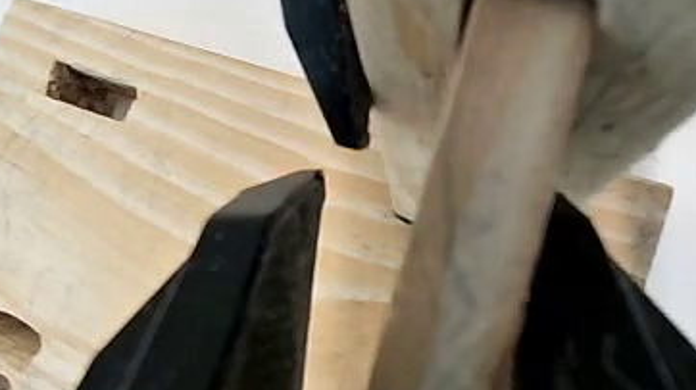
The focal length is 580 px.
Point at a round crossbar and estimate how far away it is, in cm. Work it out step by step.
Position in the image: (495, 89)
Edge pixels: (404, 256), (528, 290)
Size in the image = sqrt((528 - 404)^2 + (290 - 256)^2) = 129 px
Physical size: about 1.2 cm
Depth = focal length * physical size / size in the image = 580 * 1.2 / 129 = 5.4 cm
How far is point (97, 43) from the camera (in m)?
0.18
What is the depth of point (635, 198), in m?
0.13
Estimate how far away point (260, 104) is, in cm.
16.4
